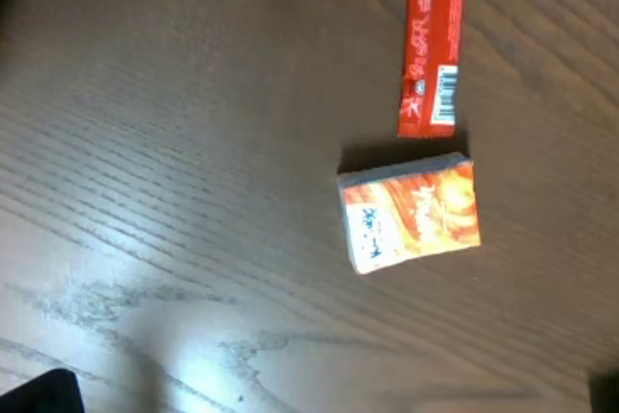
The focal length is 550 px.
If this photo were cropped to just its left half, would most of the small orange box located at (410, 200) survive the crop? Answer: No
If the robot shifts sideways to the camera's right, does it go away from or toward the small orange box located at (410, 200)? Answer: Toward
